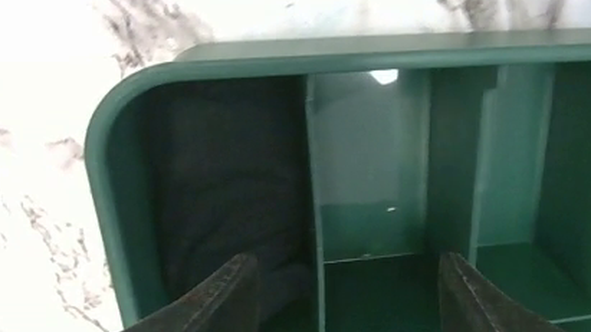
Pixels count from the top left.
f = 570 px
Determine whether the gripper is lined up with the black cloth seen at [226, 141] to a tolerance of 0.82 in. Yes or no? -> no
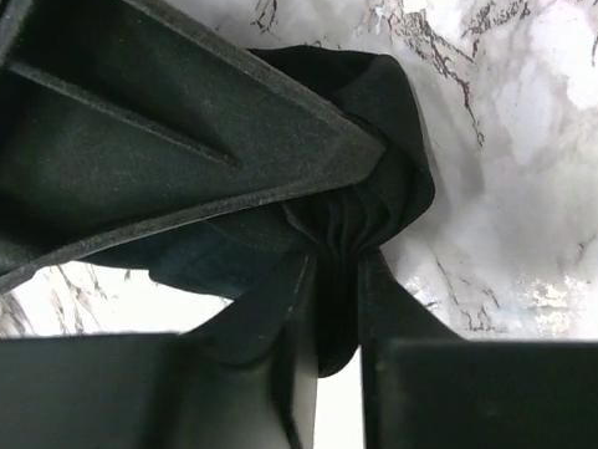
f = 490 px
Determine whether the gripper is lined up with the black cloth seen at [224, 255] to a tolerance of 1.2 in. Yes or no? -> no
